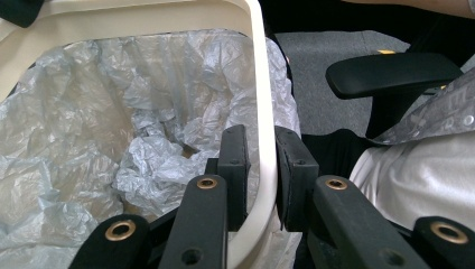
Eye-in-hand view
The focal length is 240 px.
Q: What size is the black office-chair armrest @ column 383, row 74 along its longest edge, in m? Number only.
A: 0.247
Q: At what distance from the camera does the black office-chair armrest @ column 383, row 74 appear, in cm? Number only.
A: 43.9
